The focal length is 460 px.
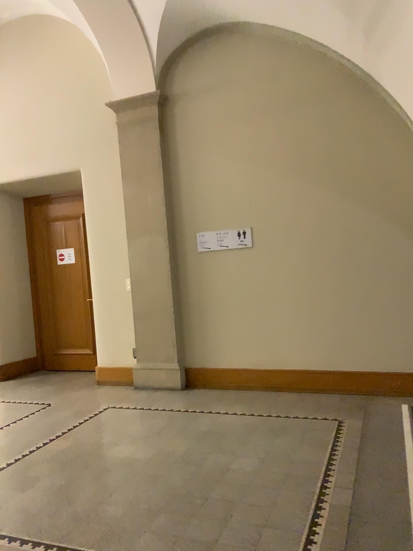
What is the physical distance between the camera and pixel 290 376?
15.5 ft

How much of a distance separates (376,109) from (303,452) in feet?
10.3

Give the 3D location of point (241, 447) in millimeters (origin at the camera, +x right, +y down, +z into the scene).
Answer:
(263, 1324, 3396)

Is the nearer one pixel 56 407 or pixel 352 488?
pixel 352 488

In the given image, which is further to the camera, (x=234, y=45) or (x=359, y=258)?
(x=234, y=45)

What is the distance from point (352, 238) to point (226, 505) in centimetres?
282

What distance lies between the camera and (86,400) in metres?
4.86

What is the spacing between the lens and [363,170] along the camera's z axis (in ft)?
14.4

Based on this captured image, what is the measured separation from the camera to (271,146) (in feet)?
15.5

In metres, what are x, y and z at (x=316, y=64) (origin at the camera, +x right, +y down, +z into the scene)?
(1.09, -2.02, 4.50)

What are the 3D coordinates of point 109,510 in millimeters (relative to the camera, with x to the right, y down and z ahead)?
(-555, 1392, 2643)

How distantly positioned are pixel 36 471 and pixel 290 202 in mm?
3293

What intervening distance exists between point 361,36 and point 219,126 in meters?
1.80

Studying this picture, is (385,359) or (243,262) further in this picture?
(243,262)

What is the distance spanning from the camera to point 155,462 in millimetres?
3230

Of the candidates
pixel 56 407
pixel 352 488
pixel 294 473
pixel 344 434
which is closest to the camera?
pixel 352 488

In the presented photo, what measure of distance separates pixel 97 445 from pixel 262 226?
2640 mm

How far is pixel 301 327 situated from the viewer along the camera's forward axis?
470cm

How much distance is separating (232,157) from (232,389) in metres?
2.48

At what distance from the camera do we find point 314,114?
14.9ft

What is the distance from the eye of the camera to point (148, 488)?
2867 millimetres

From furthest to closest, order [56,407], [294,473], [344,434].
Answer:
1. [56,407]
2. [344,434]
3. [294,473]

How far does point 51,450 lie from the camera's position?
140 inches
